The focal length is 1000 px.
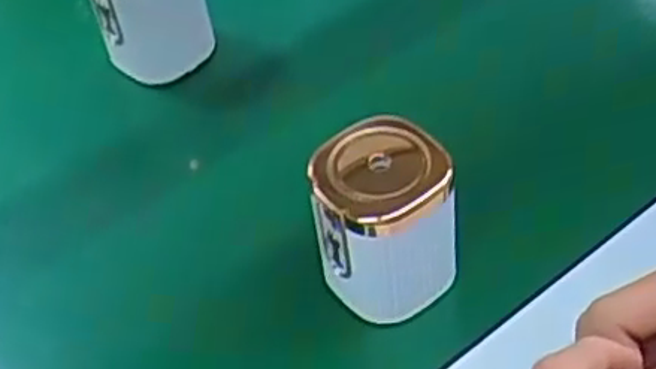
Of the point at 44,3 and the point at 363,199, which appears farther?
the point at 44,3

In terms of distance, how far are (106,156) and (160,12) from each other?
96 mm

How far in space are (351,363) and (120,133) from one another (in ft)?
0.613

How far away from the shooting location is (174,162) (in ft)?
1.952

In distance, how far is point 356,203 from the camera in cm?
39.5

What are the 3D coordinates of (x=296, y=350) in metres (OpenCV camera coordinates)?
(-0.017, 0.091, 0.543)

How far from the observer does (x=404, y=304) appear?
43.6 cm

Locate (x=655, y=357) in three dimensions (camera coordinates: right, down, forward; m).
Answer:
(0.131, 0.070, 0.391)

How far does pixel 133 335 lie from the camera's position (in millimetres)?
513

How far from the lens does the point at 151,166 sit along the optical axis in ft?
1.942

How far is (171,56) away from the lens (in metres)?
0.564

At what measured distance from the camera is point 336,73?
553mm

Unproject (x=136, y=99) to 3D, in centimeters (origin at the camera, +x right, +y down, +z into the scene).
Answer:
(-10.8, -4.8, 57.2)

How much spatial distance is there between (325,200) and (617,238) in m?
0.146

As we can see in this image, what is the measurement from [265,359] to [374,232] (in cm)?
17.2

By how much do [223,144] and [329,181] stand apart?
192 millimetres

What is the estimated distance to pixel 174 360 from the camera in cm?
52.7

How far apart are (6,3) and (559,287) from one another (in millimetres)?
379

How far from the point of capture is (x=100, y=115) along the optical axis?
1.893 feet
